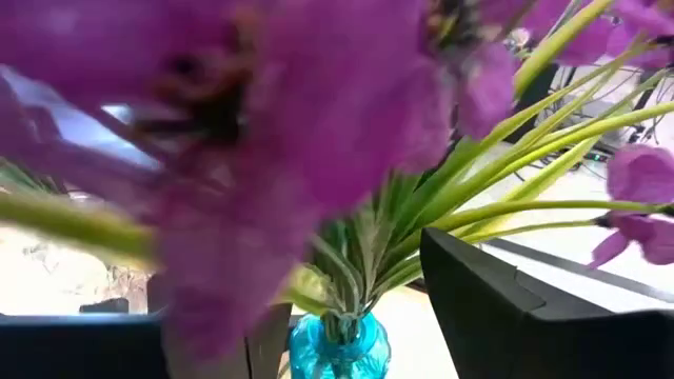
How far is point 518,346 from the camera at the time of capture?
0.060 metres

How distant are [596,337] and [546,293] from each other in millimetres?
21

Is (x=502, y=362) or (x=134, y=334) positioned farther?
(x=502, y=362)

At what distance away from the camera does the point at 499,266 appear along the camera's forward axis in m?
0.076

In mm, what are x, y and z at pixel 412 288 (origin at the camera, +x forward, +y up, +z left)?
(345, -104, -77)

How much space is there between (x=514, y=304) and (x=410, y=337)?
26.9 centimetres

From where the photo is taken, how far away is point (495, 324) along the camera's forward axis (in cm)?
6.7

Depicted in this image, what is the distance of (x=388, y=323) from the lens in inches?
12.31

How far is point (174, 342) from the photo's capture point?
0.037m

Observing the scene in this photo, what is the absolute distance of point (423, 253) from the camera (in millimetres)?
103

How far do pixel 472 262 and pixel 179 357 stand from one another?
0.063 meters

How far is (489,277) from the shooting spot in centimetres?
7.1

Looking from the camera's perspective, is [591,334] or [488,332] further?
[488,332]

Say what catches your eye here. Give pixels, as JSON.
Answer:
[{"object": "purple blossoms", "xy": [242, 125]}, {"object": "vase", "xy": [340, 353]}]

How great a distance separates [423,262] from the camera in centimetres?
10.2

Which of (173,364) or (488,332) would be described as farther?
(488,332)

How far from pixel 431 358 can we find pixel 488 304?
0.841 ft

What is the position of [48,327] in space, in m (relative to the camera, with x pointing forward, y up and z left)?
(0.034, -0.014, 0.029)
